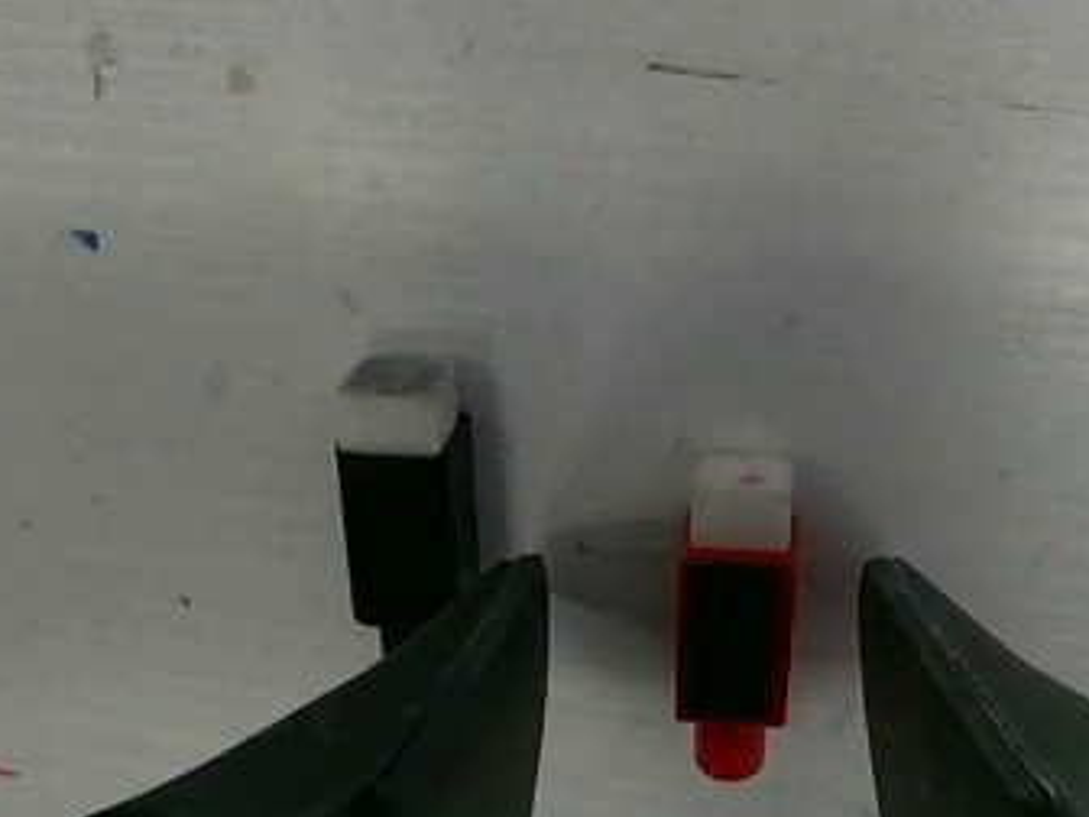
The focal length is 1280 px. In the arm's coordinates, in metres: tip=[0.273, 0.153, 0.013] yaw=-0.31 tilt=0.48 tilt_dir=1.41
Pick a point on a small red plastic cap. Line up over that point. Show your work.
Small red plastic cap: pixel (727, 747)
Going straight down, the gripper lands at: (700, 532)
Gap right in the image: about 0.003 m
Gap up in the image: about -0.026 m
Image right, in the arm's axes = (cos(yaw), sin(yaw)) = (cos(-0.31), sin(-0.31)) = (0.952, -0.305)
Image up, in the arm's axes = (-sin(yaw), cos(yaw)) = (0.305, 0.952)
Move = gap right * image right + gap up * image up = 0.003 * (0.952, -0.305) + (-0.026) * (0.305, 0.952) = (-0.005, -0.026) m
Goal = tip + move = (0.273, 0.153) + (-0.005, -0.026) = (0.268, 0.127) m
Distance to move = sqrt((-0.005)^2 + (-0.026)^2) = 0.026 m
Lined up already (within 0.02 m)? 0.026 >= 0.02, so no
